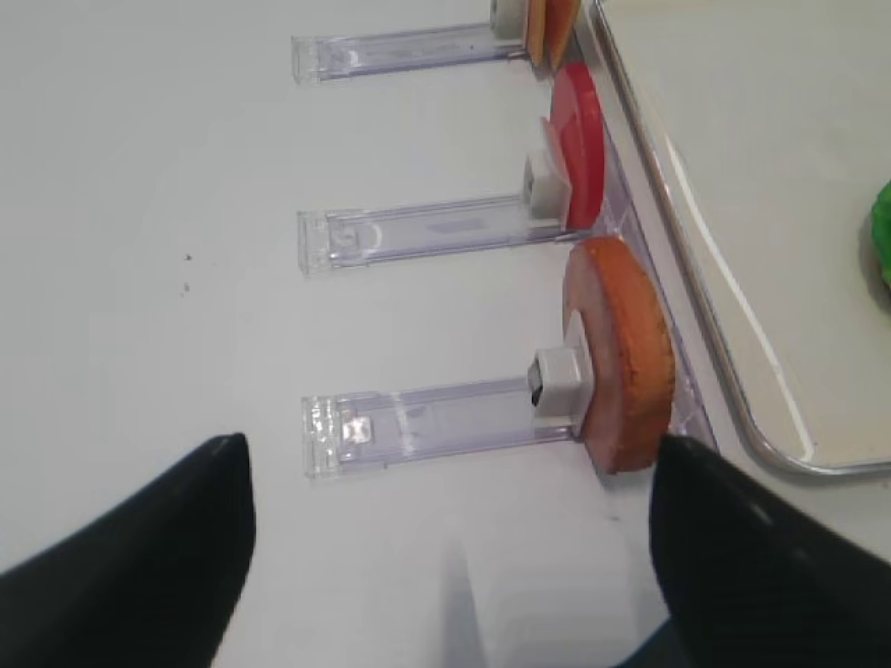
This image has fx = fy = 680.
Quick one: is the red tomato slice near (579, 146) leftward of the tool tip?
No.

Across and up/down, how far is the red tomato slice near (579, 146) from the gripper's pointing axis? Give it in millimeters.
The in-plane displacement from the gripper axis to the red tomato slice near (579, 146) amounts to 65 mm right and 21 mm up.

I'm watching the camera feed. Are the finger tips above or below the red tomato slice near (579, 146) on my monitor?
In the shot, the finger tips are below the red tomato slice near (579, 146).

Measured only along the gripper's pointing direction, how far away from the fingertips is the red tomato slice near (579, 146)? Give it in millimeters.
Ignoring sideways offset, the red tomato slice near (579, 146) is ahead of the fingertips along the approach axis by 228 mm.

